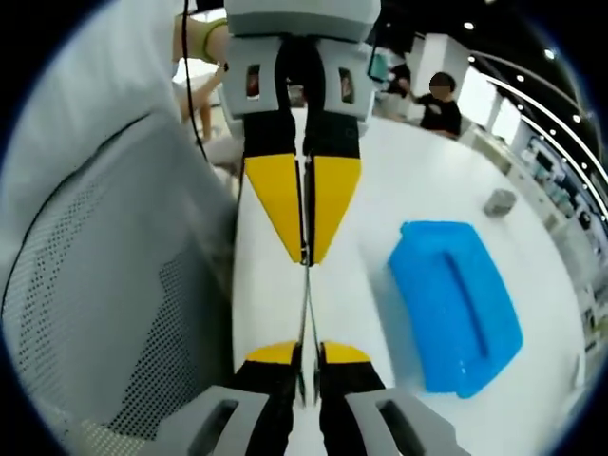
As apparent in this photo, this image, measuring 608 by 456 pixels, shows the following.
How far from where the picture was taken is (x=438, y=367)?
0.116m

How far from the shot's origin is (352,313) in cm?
17.2

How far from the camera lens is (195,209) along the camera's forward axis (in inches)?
7.46

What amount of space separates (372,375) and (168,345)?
0.544 feet

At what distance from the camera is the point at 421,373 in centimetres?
13.5

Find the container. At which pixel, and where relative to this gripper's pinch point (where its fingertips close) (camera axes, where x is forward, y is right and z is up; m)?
[456, 304], offset (0.053, 0.169, -0.009)

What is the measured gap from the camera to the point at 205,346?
16.2 cm

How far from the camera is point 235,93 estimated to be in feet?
0.228

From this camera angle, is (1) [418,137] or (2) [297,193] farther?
(1) [418,137]

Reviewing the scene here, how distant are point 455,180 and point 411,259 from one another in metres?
0.396

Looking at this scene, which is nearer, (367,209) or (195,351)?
(195,351)

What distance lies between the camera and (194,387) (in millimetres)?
127

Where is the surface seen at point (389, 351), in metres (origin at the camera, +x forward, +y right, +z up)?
(0.150, 0.073, -0.096)

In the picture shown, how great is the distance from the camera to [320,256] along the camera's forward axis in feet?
0.286

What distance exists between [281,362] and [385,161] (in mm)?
406

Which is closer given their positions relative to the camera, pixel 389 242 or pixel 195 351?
pixel 195 351

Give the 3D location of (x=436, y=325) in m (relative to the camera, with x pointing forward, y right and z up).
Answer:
(0.128, 0.105, -0.066)

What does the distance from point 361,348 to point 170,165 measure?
0.806 feet
